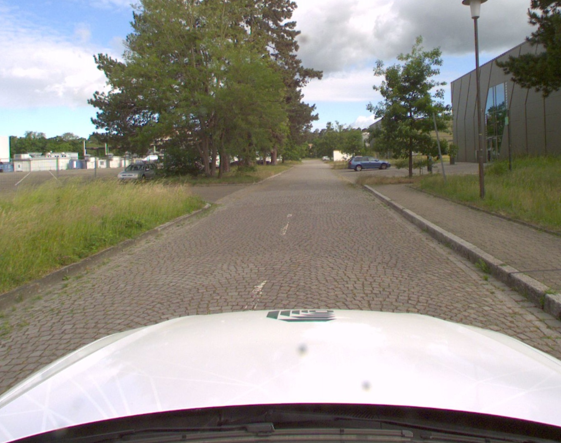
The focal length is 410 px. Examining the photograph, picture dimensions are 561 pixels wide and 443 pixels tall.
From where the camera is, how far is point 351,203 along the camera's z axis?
13.6 meters

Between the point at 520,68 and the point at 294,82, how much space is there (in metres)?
25.5

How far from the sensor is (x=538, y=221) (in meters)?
7.56

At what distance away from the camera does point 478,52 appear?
10.1m

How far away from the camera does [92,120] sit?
33189 mm

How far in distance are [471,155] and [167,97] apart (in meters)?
33.7

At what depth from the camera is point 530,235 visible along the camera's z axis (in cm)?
685

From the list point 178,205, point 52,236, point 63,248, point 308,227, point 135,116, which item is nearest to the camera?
point 63,248

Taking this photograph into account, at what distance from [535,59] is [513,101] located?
2369 cm

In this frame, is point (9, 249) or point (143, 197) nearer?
point (9, 249)

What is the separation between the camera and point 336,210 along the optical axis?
39.0 ft

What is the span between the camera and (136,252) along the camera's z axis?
7876 millimetres

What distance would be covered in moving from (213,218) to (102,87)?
2070 centimetres

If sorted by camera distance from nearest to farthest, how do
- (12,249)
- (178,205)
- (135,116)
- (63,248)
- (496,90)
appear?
1. (12,249)
2. (63,248)
3. (178,205)
4. (135,116)
5. (496,90)

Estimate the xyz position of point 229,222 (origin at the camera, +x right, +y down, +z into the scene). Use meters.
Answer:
(-1.24, 0.01, 10.23)

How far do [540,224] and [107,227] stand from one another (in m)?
8.25

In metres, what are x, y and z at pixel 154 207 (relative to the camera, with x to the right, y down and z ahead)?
(-3.33, -0.40, 11.06)

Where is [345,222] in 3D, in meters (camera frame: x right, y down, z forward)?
(1.54, 0.00, 9.65)

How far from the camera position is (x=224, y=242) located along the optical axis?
304 inches

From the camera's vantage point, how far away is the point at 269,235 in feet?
26.9

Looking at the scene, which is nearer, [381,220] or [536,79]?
[381,220]

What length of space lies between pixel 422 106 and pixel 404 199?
866cm

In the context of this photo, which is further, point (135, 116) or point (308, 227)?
point (135, 116)
